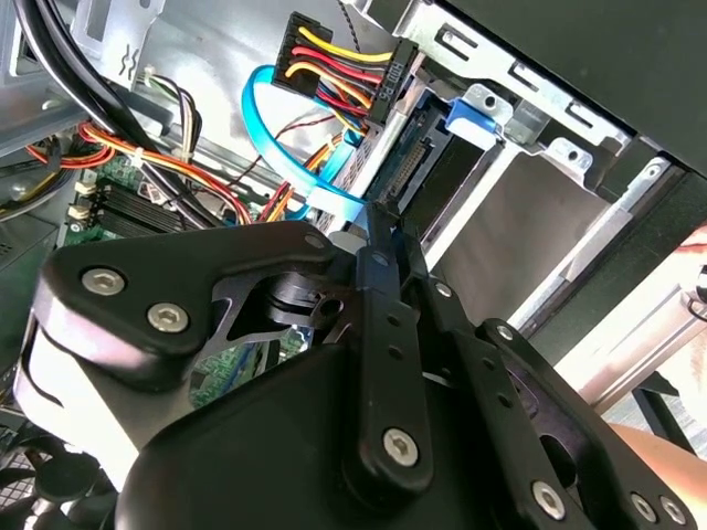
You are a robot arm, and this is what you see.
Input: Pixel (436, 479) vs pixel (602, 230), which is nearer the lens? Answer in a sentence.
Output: Of pixel (602, 230) and pixel (436, 479), the one nearer the lens is pixel (436, 479).
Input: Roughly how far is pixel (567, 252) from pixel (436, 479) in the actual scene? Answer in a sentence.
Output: Measured point to point, pixel (567, 252) and pixel (436, 479) are 121 mm apart.
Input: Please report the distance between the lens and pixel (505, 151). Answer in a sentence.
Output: From where the picture was taken, pixel (505, 151) is about 154 mm away.
